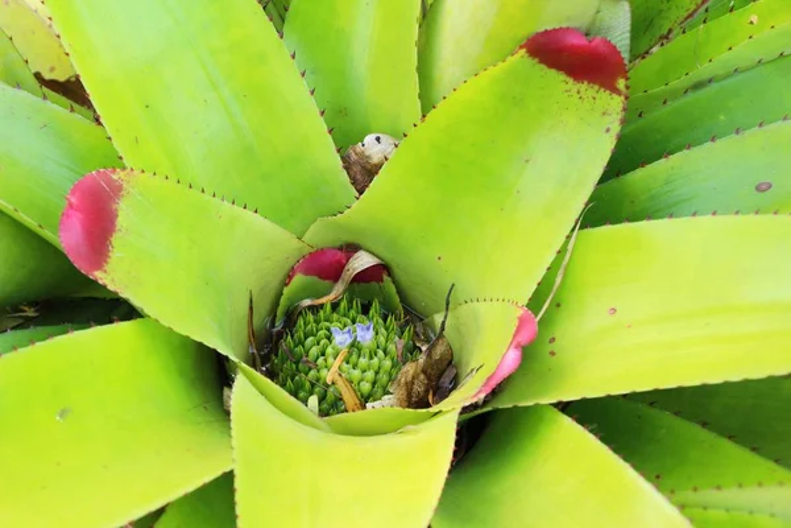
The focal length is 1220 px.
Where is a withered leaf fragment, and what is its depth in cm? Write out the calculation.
Pixel: (423, 375)
Edges: (398, 405), (448, 342)
Size in the image = sqrt((448 - 398)**2 + (405 - 342)**2) = 80 px
Real size ~ 3.2 cm
Distance = focal length * real size / size in the image = 1220 * 3.2 / 80 = 48.8 cm
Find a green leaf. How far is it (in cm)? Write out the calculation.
Pixel: (485, 181)
Edges: (390, 268), (620, 60)
Size in the image = sqrt((620 - 390)**2 + (268 - 60)**2) = 310 px
Real size ~ 12.2 cm
Distance = focal length * real size / size in the image = 1220 * 12.2 / 310 = 48.0 cm
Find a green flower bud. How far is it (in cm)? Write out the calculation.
Pixel: (323, 351)
Edges: (272, 374), (411, 331)
Size in the image = sqrt((411 - 272)**2 + (374 - 331)**2) = 145 px
Real size ~ 5.9 cm
Distance = focal length * real size / size in the image = 1220 * 5.9 / 145 = 49.6 cm
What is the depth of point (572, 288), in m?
0.48
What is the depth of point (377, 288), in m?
0.52
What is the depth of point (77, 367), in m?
0.45
